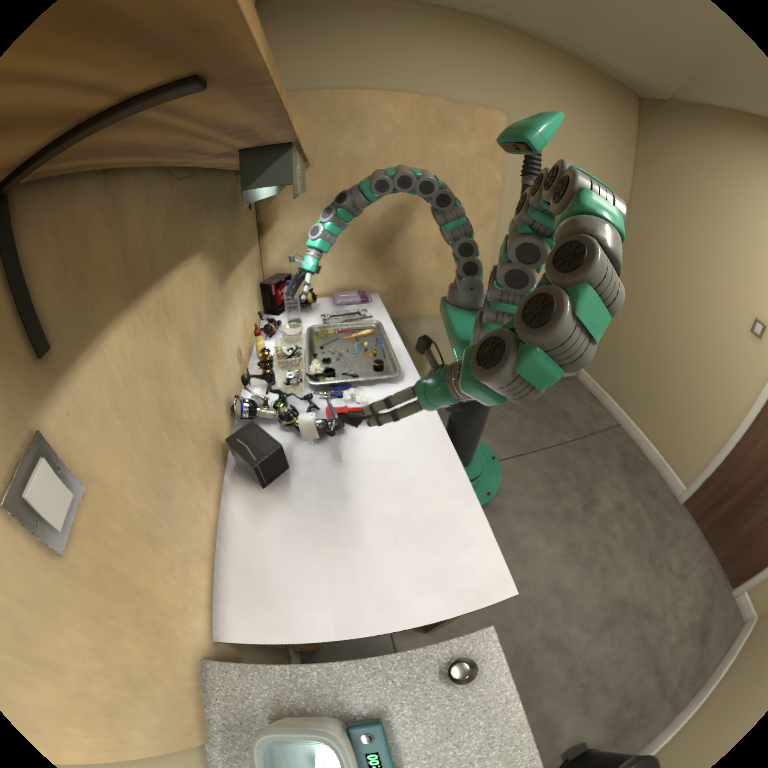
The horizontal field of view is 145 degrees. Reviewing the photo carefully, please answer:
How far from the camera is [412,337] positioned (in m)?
1.777

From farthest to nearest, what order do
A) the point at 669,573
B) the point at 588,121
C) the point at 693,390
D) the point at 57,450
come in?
the point at 693,390 > the point at 588,121 > the point at 669,573 > the point at 57,450

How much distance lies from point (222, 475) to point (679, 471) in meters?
2.461

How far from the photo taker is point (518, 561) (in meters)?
1.141

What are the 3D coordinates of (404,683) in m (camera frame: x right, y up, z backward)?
(0.031, -0.446, -0.295)

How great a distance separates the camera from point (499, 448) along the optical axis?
169.6 cm

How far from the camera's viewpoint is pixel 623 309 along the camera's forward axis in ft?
5.595

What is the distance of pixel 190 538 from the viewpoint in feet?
1.350

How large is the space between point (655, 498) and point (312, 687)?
212.0 cm

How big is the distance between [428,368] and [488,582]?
1555 millimetres

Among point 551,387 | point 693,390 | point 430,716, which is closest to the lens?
point 430,716

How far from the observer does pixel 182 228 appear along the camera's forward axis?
475mm

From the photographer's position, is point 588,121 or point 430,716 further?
point 588,121

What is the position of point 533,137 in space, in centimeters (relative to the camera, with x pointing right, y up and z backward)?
(40.0, 65.9, -55.3)

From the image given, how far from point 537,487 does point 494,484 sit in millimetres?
280

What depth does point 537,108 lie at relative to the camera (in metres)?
0.997

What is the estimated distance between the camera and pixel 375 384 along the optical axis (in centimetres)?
94.1

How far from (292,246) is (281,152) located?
0.947 m

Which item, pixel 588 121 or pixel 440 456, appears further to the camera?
pixel 588 121

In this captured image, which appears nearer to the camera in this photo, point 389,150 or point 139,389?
point 139,389

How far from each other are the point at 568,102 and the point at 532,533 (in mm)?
2377

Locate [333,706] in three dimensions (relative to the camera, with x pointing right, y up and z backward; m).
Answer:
(-0.074, -0.472, -0.259)

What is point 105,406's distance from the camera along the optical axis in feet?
0.856
